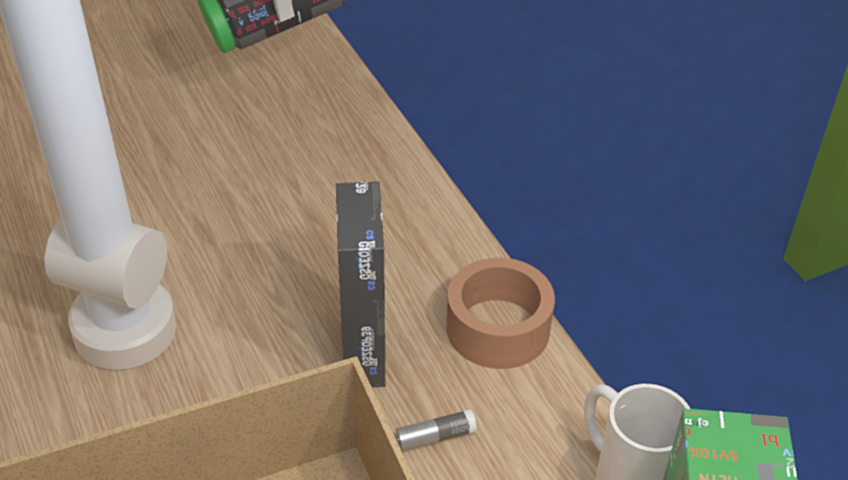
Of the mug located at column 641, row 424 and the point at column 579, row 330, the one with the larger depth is the point at column 579, row 330.
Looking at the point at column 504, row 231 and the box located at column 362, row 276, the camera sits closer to the box located at column 362, row 276.
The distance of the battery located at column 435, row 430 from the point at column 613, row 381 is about 1.0 m.
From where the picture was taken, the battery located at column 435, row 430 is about 1.0 m away.
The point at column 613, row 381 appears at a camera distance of 2.0 m.
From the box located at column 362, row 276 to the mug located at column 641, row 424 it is 0.3 m.
